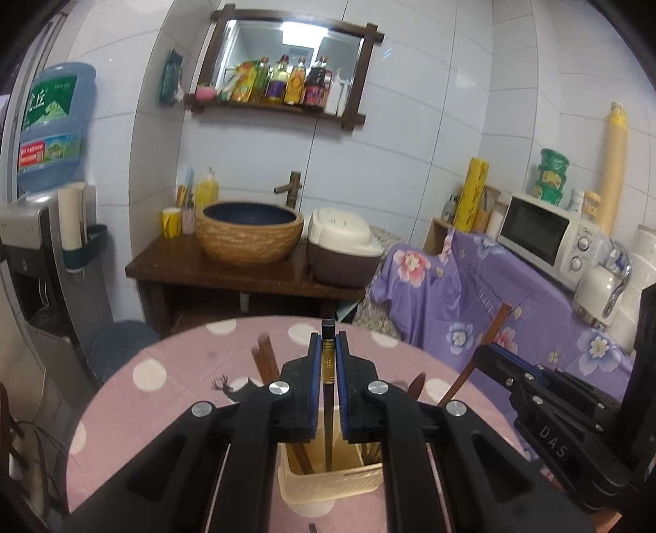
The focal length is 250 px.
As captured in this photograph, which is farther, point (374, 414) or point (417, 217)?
point (417, 217)

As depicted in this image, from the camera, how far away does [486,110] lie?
97.4 centimetres

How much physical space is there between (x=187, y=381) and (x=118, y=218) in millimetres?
617

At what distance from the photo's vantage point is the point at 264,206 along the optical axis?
0.961 meters

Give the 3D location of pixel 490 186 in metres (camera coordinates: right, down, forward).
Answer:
(0.764, -0.420, 0.956)

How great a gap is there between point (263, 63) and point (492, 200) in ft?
3.820

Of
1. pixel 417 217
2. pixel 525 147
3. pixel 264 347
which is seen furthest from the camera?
pixel 417 217

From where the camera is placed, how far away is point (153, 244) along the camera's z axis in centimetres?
77.3

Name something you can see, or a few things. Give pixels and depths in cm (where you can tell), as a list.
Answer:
- cream utensil holder [328,486]: 18.3 cm
- black chopstick [327,410]
- pink dotted table [172,394]: 31.9 cm
- water dispenser [45,246]
- basin [250,234]: 68.0 cm

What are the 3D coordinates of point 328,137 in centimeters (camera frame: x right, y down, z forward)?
(-0.1, -59.8, 97.4)

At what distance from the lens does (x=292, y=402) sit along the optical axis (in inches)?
2.94

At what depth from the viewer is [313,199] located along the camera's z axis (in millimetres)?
1095

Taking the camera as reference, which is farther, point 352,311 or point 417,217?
point 417,217

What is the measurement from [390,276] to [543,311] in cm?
54.0

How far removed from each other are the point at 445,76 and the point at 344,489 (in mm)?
1538

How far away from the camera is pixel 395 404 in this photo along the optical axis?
2.69 inches

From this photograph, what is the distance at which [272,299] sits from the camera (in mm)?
972

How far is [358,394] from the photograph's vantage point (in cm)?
7.7
